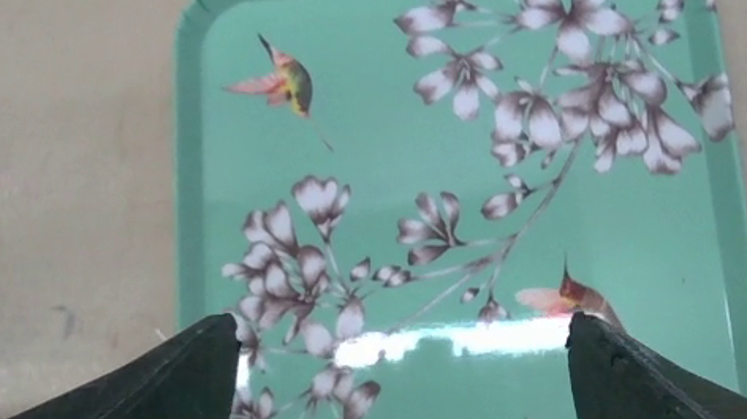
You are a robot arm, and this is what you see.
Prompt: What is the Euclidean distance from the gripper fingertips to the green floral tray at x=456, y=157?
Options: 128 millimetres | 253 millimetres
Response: 253 millimetres

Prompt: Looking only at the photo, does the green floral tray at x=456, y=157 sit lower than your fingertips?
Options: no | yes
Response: no

